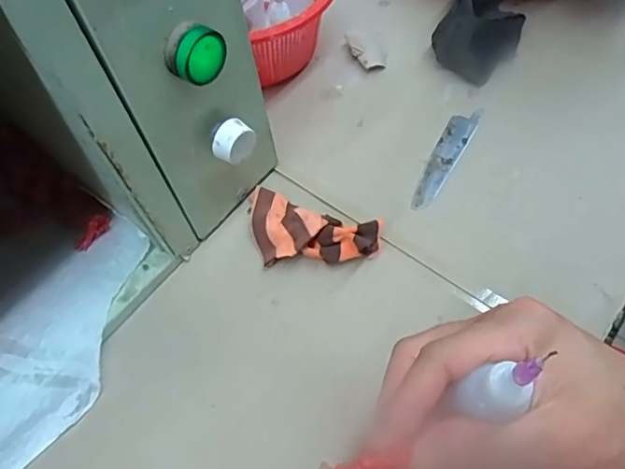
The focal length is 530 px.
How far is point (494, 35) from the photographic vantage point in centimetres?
42.6

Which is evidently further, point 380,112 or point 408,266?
point 380,112

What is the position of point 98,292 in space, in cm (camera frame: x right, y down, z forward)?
(-13.7, 3.8, 34.4)

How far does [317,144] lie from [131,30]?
205 mm

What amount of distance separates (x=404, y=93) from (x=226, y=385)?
10.29 inches

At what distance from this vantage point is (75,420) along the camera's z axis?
1.042ft

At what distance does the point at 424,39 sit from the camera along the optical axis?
455 mm

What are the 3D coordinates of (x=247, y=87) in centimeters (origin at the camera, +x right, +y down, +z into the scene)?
(-4.0, -8.9, 32.5)

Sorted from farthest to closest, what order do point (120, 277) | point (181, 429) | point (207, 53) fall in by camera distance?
point (120, 277), point (181, 429), point (207, 53)

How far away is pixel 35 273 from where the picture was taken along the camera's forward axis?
13.91 inches

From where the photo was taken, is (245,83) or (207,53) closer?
(207,53)

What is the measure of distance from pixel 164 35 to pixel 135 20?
0.066ft

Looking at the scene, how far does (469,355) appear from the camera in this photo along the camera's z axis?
0.679 feet

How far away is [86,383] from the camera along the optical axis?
32.7 centimetres

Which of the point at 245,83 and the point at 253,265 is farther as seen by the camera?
the point at 253,265

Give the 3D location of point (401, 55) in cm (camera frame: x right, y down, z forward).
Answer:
(7.5, -15.1, 45.0)

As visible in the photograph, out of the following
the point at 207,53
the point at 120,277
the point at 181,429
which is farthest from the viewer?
the point at 120,277

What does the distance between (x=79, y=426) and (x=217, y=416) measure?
3.17 inches

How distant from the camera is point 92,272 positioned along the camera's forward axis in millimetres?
351

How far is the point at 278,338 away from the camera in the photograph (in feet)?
1.119

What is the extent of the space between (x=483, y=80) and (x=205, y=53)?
0.263 meters

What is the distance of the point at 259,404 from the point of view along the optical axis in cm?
32.4

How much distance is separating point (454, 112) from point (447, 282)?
15.0cm
